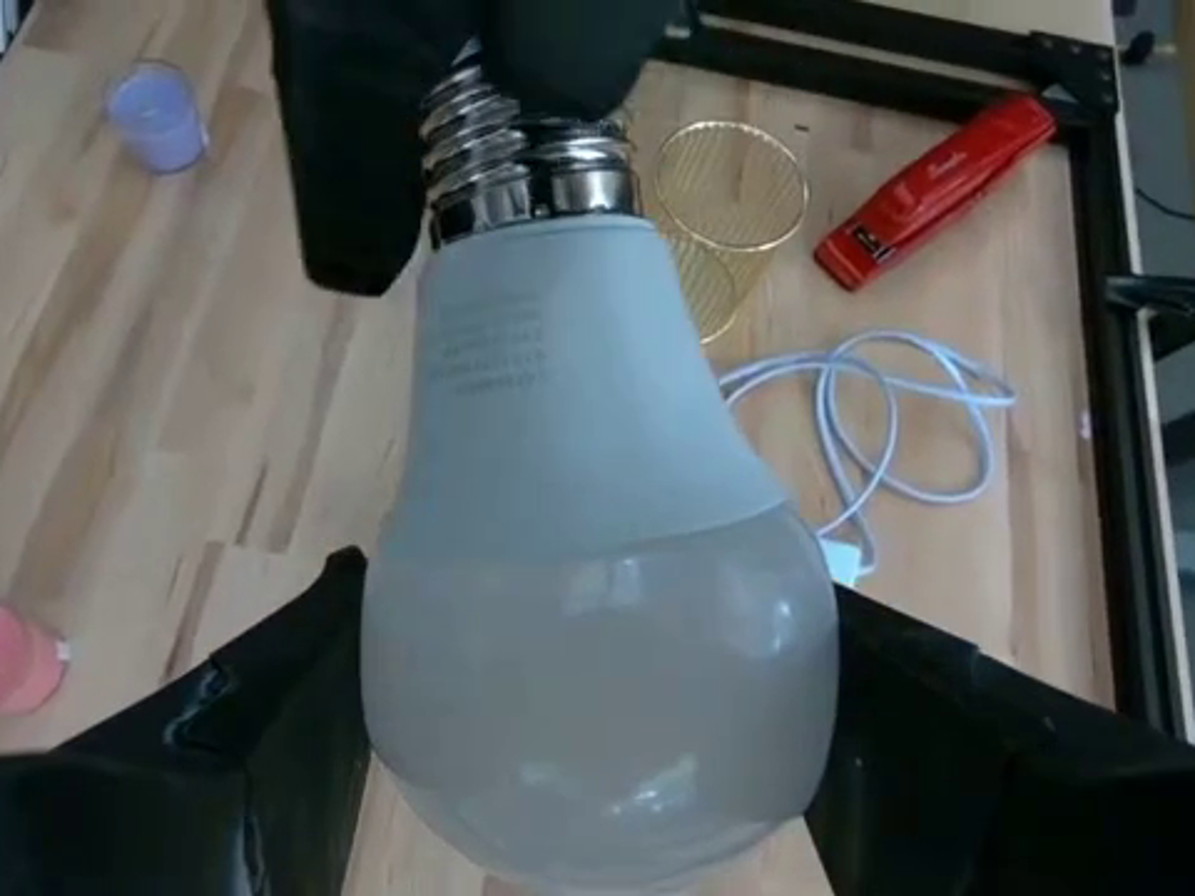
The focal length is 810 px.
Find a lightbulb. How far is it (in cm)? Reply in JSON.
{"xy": [593, 623], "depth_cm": 7.7}
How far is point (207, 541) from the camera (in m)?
0.422
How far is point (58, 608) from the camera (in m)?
0.405
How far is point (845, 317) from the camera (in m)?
0.500
